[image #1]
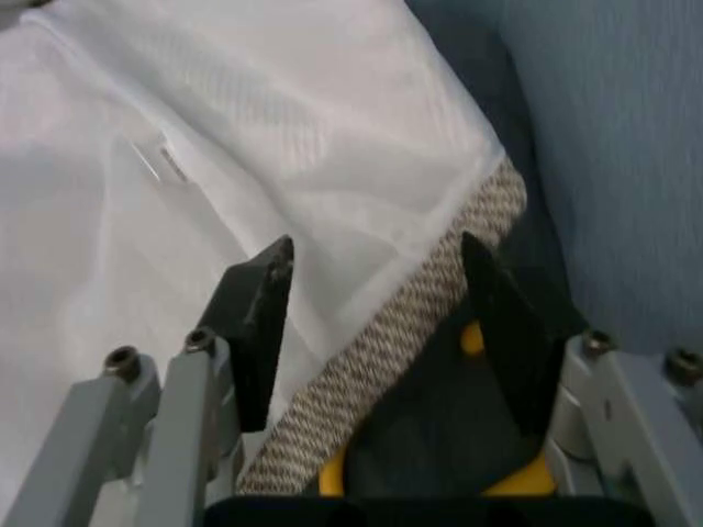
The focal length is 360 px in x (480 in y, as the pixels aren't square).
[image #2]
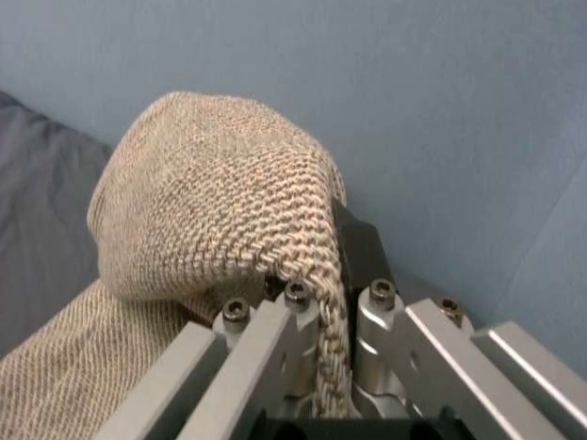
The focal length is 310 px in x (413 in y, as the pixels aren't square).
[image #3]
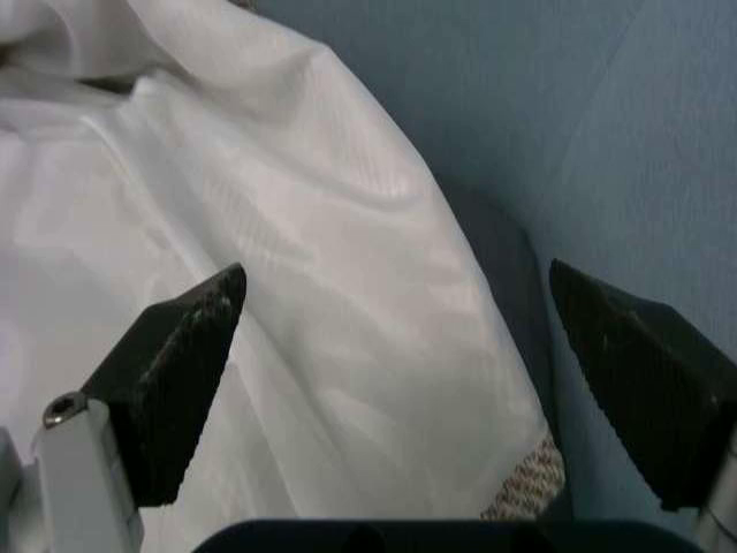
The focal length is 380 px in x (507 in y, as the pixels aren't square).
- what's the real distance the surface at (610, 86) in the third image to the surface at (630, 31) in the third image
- 2.4 cm
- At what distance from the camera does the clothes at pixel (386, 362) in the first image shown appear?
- 14.0 cm
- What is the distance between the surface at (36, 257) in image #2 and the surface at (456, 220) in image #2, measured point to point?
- 55.6 cm
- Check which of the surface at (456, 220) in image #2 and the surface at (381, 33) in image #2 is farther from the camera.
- the surface at (456, 220) in image #2
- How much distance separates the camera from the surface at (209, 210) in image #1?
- 16.6 cm
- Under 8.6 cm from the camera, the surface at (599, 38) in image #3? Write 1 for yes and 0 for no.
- 0
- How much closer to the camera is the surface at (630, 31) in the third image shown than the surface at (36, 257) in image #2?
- 17.7 cm
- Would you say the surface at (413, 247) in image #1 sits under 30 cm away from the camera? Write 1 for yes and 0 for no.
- 1
